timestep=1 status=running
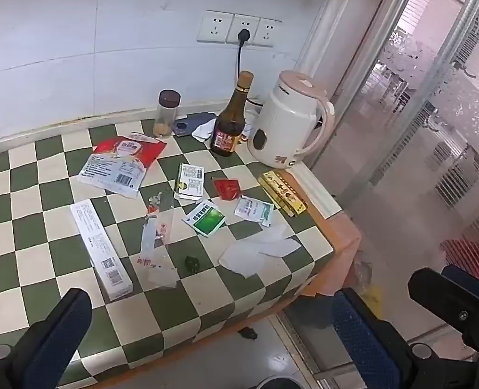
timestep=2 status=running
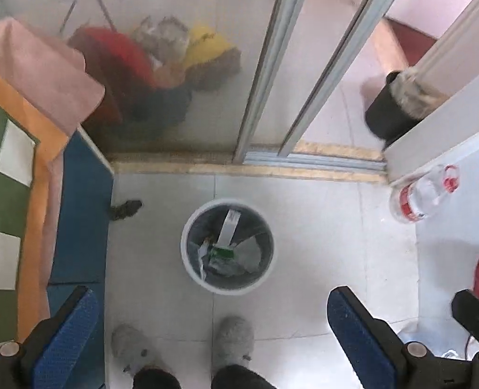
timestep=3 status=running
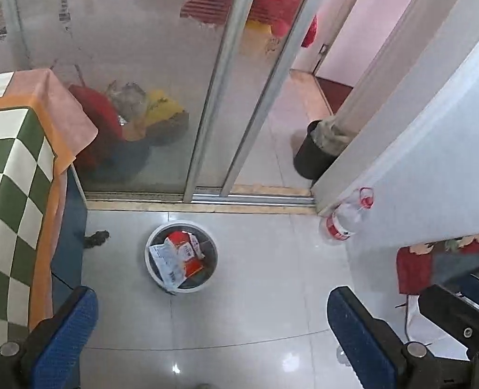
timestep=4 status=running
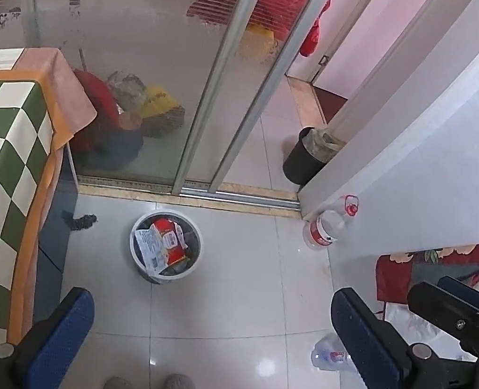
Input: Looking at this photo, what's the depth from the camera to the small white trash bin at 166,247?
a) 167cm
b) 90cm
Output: b)
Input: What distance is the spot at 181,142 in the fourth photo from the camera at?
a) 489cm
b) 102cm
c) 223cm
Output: b)
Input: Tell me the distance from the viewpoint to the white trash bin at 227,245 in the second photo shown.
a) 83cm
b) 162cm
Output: a)
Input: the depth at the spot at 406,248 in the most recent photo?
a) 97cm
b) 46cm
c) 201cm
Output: a)
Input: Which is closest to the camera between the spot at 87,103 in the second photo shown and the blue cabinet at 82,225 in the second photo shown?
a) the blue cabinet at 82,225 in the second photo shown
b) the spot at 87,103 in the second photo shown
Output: b)
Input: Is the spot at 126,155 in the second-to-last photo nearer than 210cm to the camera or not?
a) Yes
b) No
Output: a)
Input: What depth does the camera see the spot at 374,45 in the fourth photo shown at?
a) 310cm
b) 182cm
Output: b)
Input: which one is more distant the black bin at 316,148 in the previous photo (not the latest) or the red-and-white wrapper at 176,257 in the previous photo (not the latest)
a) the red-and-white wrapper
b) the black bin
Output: b)
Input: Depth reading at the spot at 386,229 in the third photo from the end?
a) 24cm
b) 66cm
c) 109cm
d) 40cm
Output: c)
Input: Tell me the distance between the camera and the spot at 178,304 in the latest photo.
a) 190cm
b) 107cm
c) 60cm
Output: b)
